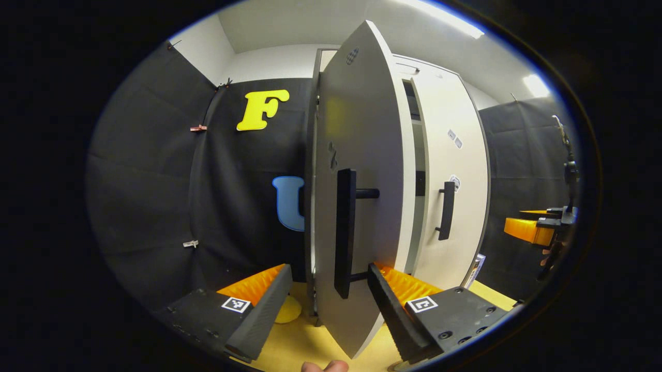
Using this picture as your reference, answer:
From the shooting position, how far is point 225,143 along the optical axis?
0.72 metres

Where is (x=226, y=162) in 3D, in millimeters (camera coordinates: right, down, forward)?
(-536, -157, 727)

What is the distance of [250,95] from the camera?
0.75m

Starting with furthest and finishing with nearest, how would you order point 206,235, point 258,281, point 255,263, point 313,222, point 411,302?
point 255,263, point 206,235, point 313,222, point 258,281, point 411,302

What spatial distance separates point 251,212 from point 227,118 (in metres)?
0.61

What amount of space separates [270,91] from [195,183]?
28.71 inches

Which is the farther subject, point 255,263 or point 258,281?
point 255,263

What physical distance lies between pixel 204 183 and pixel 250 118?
0.47 metres

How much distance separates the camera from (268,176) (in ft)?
2.61

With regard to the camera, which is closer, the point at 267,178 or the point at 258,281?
the point at 258,281

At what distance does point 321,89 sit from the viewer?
339 millimetres

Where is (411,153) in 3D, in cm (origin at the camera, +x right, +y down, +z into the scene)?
(7.0, -3.5, 12.6)

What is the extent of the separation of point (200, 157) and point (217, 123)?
0.24 meters

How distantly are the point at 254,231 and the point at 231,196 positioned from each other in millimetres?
237

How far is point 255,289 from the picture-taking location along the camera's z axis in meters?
0.09

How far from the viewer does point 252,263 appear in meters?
0.78

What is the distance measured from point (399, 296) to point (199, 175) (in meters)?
0.93

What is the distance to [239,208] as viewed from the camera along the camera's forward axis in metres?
0.76

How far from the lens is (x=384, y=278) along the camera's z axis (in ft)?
0.36

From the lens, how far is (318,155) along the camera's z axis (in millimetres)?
338

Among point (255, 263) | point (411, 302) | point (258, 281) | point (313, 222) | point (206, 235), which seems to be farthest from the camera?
point (255, 263)

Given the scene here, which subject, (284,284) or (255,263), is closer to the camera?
(284,284)

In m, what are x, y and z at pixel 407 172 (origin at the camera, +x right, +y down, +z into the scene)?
(0.064, -0.016, 0.126)
